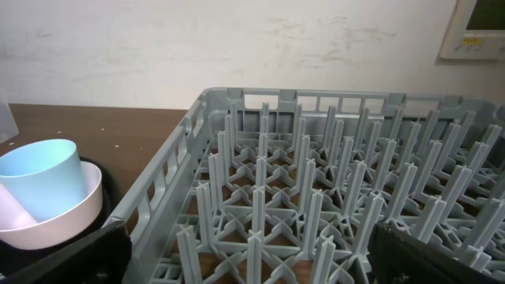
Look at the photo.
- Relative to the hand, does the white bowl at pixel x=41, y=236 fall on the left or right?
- Pretty sure it's left.
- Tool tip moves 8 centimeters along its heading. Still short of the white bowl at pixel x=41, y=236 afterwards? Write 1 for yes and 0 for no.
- 1
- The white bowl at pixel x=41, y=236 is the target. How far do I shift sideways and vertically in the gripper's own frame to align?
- Move the gripper 21.9 centimeters to the left and 12.9 centimeters down.
